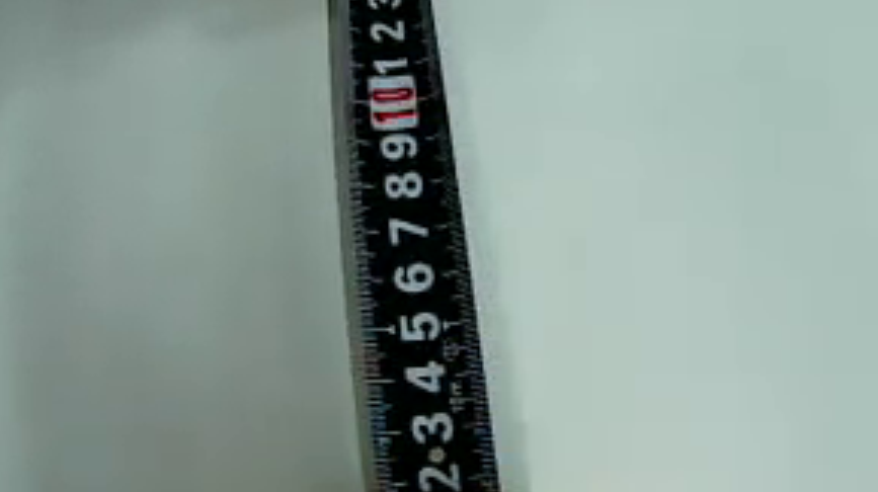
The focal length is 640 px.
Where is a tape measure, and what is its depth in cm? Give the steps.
Position in the image: (417, 329)
Edges: (346, 226), (461, 211)
Span in the image = √((461 - 346)² + (226 - 211)²) = 116 px
True span ≈ 2.2 cm
Depth = focal length × true span / span in the image = 640 × 2.2 / 116 = 12.1 cm
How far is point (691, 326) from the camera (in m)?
0.134
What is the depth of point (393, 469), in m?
0.107
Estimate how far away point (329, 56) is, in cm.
15.2
